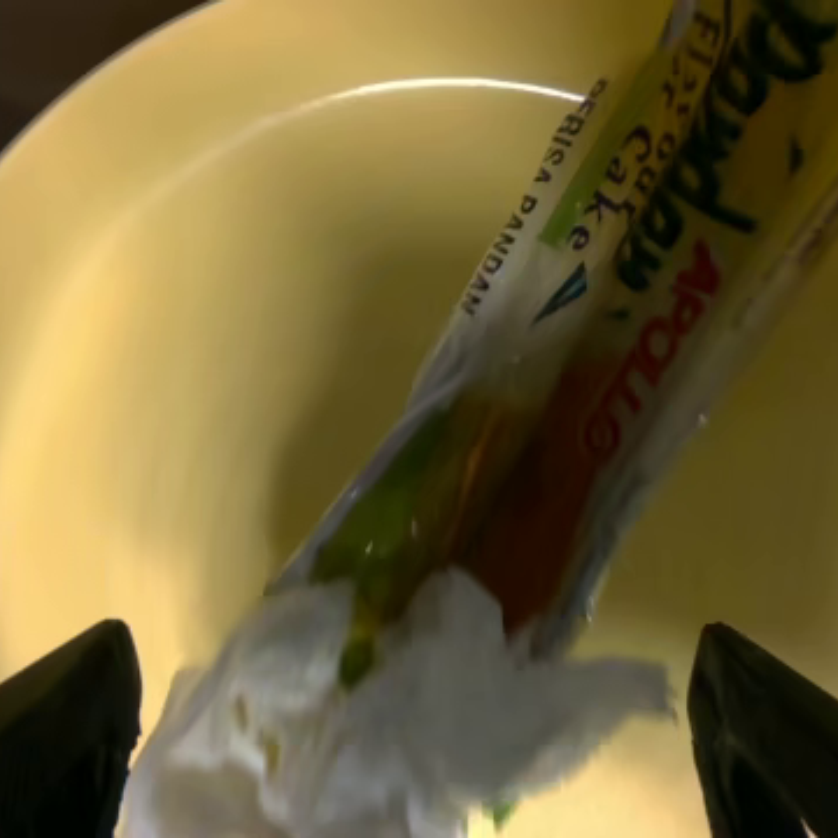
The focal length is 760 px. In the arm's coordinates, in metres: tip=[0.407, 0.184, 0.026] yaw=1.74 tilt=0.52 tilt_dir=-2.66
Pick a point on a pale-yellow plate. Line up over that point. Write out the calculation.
Pale-yellow plate: pixel (208, 252)
Where the gripper would land: (409, 682)
Offset right in the image ~ -0.040 m
Offset up in the image ~ 0.066 m
Image right, in the arm's axes = (cos(yaw), sin(yaw)) = (cos(1.74), sin(1.74)) = (-0.168, 0.986)
Image up, in the arm's axes = (-sin(yaw), cos(yaw)) = (-0.986, -0.168)
Move = offset right * image right + offset up * image up = -0.040 * (-0.168, 0.986) + 0.066 * (-0.986, -0.168) = (-0.058, -0.051) m
Target = tip + move = (0.407, 0.184) + (-0.058, -0.051) = (0.349, 0.133) m
Distance to move = sqrt((-0.058)**2 + (-0.051)**2) = 0.077 m
Lined up already (within 0.02 m)? 0.077 >= 0.02, so no
